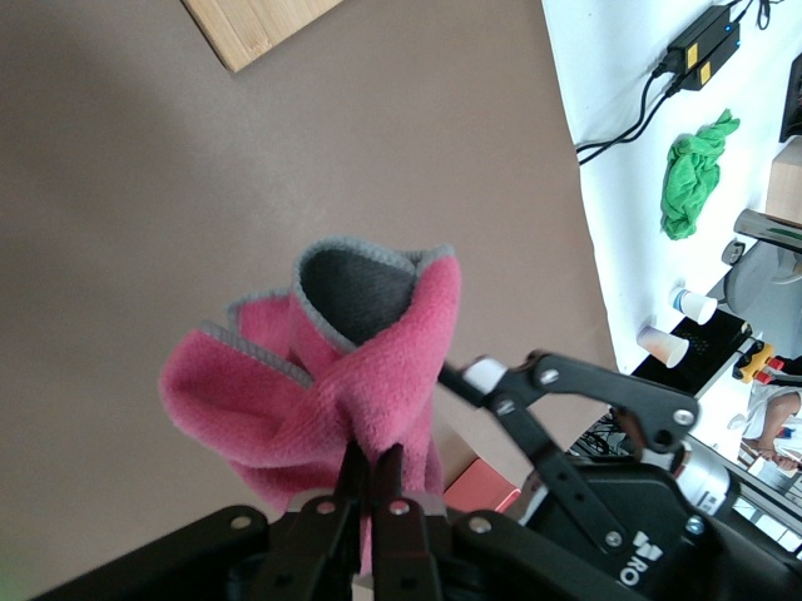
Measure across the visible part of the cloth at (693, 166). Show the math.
Actual span ≈ 21.0 cm
Endpoints: (669, 235), (708, 127)
Span in pixels = sqrt((708 - 669)^2 + (235 - 127)^2) = 115 px
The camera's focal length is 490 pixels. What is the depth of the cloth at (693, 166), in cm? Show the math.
Depth = focal length * actual span / span in pixels = 490 * 21.0 / 115 = 89.5 cm
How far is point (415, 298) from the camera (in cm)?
16.2
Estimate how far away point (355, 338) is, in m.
0.181
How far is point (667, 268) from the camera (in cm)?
107.5
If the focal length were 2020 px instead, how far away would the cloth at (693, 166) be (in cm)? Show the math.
Depth = focal length * actual span / span in pixels = 2020 * 21.0 / 115 = 368.9 cm
